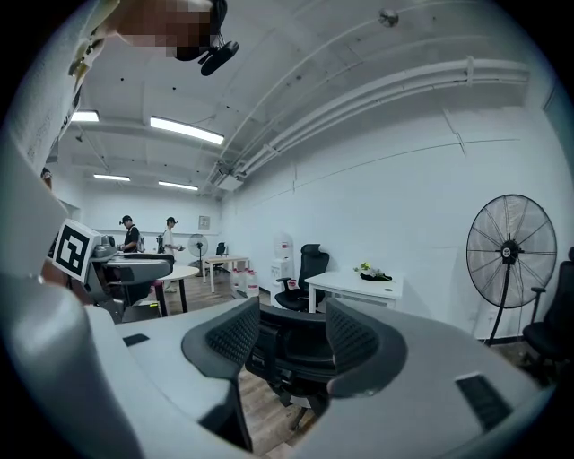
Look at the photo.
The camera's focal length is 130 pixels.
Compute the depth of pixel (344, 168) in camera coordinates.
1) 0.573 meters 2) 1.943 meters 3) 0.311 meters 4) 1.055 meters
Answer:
2
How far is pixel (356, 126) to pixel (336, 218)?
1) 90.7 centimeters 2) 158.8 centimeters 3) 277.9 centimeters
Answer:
2
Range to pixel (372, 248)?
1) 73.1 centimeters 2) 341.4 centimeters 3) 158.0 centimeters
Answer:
3
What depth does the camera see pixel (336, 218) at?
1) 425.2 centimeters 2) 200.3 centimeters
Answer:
2
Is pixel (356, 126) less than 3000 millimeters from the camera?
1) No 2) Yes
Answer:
2
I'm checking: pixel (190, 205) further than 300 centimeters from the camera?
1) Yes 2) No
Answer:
1
